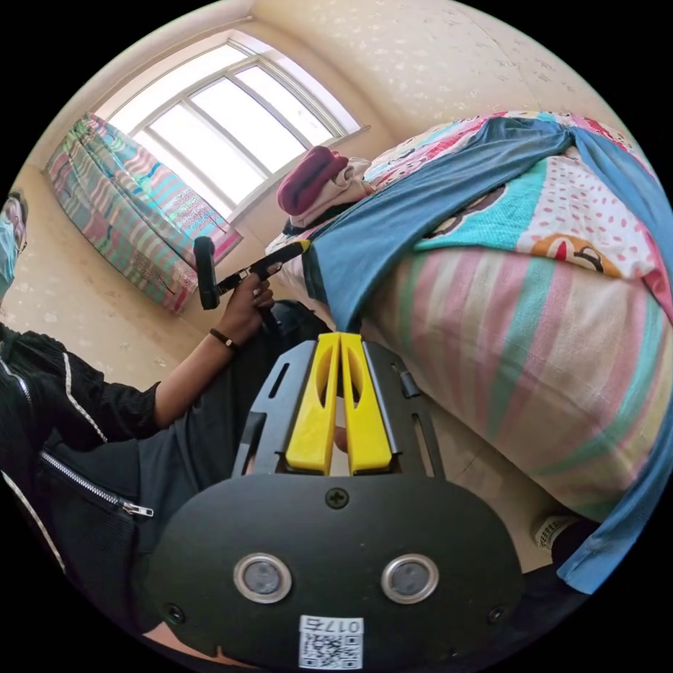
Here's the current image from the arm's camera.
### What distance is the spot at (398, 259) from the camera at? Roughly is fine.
23 cm

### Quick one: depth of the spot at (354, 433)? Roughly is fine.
7 cm

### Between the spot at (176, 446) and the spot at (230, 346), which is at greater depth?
The spot at (230, 346)

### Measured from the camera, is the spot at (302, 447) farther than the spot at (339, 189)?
No

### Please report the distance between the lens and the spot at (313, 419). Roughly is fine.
7 cm

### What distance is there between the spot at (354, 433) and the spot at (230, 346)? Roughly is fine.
31 cm

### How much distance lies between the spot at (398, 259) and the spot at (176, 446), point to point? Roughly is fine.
40 cm

